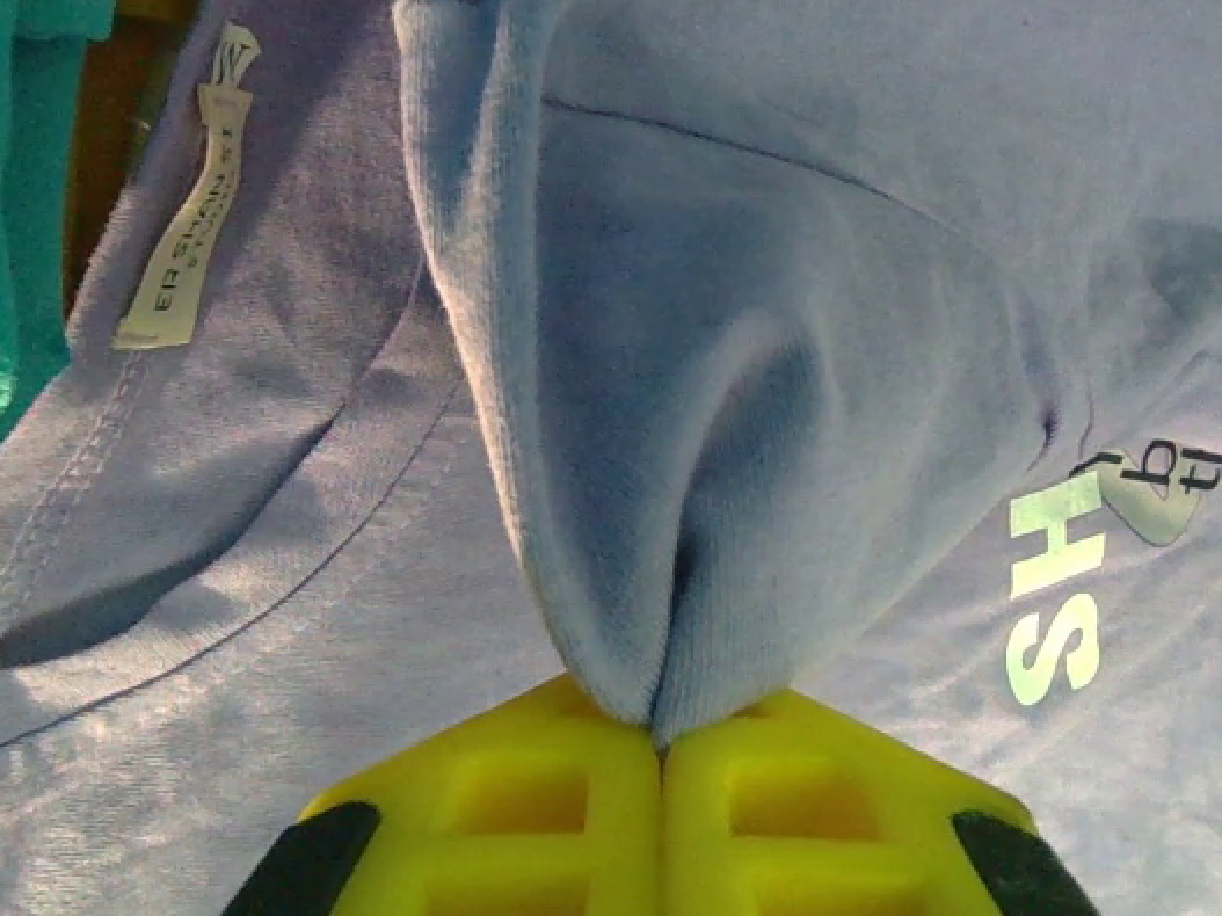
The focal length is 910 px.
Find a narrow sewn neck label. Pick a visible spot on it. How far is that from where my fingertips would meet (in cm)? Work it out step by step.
Where the fingertips would meet: at (661, 710), depth ≈ 9.3 cm
Narrow sewn neck label: at (168, 300), depth ≈ 13.8 cm
Ahead = object depth − fingertip depth = 13.8 − 9.3 = 4.5 cm
Right of the fingertips ≈ -7.5 cm
Down from the fingertips ≈ -4.6 cm
Distance = √(ahead² + right² + down²) = √(4.5² + (-7.5)² + (-4.6)²) = 9.9 cm
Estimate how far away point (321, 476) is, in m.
0.154
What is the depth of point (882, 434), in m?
0.150
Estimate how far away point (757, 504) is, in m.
0.097
